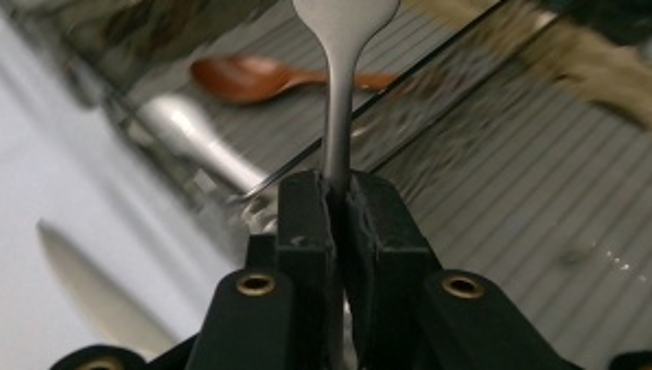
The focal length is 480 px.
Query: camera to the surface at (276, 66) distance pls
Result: 12in.
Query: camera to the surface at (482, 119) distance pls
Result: 11in.
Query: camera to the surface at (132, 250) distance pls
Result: 10in.
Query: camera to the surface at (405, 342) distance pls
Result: 3in.
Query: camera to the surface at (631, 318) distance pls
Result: 9in.
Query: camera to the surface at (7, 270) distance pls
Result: 10in.
